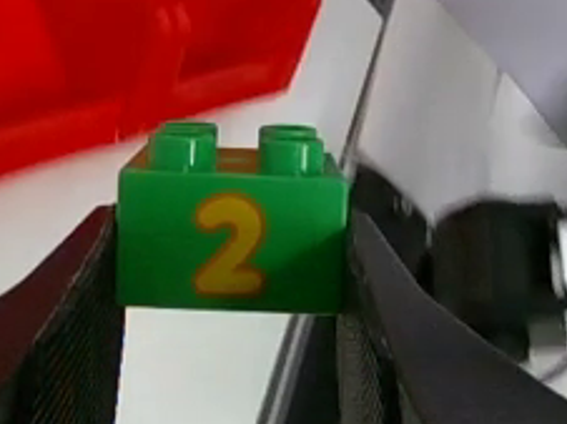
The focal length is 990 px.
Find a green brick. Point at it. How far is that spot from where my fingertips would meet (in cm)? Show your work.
Where the fingertips would meet: at (233, 226), depth ≈ 14.9 cm
Green brick: at (229, 229), depth ≈ 13.9 cm
Forward = object depth − fingertip depth = 13.9 − 14.9 = -1.0 cm
Right of the fingertips ≈ 0.0 cm
Down from the fingertips ≈ -0.1 cm
Distance = √(forward² + right² + down²) = √((-1.0)² + 0.0² + (-0.1)²) = 1.0 cm
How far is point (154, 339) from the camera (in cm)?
49.6
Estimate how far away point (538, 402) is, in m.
0.080
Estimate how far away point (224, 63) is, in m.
0.559
